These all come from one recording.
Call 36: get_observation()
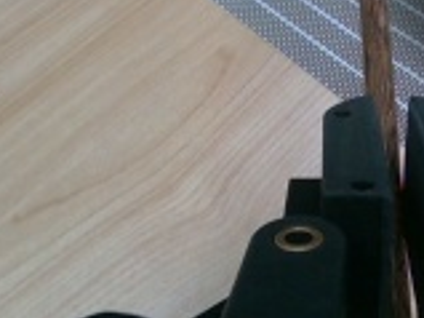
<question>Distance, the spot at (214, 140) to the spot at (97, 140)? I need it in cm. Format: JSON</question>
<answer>{"answer_cm": 4.5}</answer>
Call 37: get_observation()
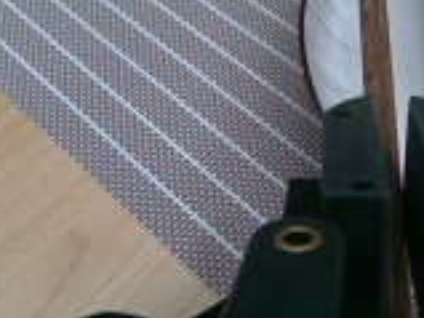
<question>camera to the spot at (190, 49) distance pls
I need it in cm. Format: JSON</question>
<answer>{"answer_cm": 21.6}</answer>
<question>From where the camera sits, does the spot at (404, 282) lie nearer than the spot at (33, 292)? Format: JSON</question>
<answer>{"answer": true}</answer>
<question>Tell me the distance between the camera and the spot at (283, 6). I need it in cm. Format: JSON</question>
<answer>{"answer_cm": 22.1}</answer>
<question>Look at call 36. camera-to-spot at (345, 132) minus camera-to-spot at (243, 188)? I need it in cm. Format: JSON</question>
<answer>{"answer_cm": -11.2}</answer>
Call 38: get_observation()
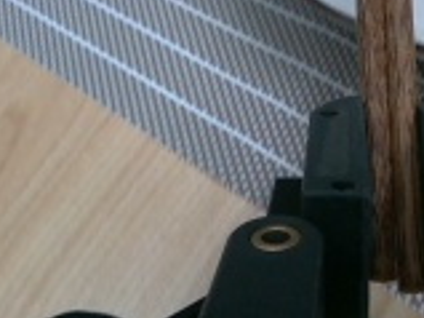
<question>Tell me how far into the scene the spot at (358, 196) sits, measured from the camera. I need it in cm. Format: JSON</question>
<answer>{"answer_cm": 7.5}</answer>
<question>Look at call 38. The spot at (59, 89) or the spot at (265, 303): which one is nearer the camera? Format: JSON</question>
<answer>{"answer": "spot at (265, 303)"}</answer>
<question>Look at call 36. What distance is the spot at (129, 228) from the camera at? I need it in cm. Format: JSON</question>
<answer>{"answer_cm": 20.9}</answer>
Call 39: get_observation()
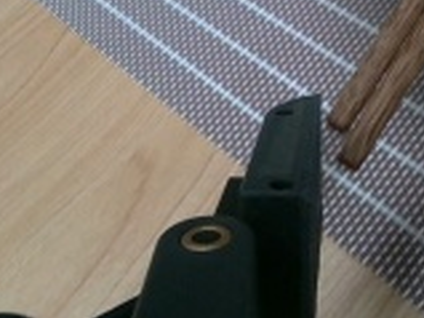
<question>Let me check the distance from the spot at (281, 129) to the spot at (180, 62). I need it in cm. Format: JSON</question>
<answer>{"answer_cm": 8.3}</answer>
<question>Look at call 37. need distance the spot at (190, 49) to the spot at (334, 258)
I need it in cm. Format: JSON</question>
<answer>{"answer_cm": 15.8}</answer>
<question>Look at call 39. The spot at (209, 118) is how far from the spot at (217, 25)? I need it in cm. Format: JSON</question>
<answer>{"answer_cm": 3.1}</answer>
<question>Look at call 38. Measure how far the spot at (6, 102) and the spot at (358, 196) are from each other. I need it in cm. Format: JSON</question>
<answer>{"answer_cm": 13.0}</answer>
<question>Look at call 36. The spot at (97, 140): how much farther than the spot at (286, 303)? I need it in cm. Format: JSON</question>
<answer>{"answer_cm": 16.7}</answer>
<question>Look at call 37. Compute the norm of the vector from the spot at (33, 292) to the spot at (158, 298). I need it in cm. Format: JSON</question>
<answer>{"answer_cm": 3.5}</answer>
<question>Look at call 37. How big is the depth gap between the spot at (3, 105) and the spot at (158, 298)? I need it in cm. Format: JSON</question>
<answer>{"answer_cm": 4.2}</answer>
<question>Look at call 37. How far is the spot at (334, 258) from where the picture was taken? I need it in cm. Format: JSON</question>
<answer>{"answer_cm": 6.8}</answer>
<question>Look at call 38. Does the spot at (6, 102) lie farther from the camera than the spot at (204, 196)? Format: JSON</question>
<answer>{"answer": true}</answer>
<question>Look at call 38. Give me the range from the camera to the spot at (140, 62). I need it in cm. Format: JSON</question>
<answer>{"answer_cm": 17.1}</answer>
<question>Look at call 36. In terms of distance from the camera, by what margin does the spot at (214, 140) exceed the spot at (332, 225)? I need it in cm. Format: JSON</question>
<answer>{"answer_cm": 14.3}</answer>
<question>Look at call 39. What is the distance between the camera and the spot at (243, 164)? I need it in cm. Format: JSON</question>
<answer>{"answer_cm": 14.8}</answer>
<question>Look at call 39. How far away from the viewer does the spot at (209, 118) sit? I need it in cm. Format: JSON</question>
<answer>{"answer_cm": 15.8}</answer>
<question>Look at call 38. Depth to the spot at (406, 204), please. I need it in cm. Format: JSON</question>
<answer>{"answer_cm": 9.2}</answer>
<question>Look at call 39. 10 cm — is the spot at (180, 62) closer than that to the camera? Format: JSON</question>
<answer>{"answer": false}</answer>
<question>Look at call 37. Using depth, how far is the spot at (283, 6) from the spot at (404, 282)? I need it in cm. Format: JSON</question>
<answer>{"answer_cm": 15.3}</answer>
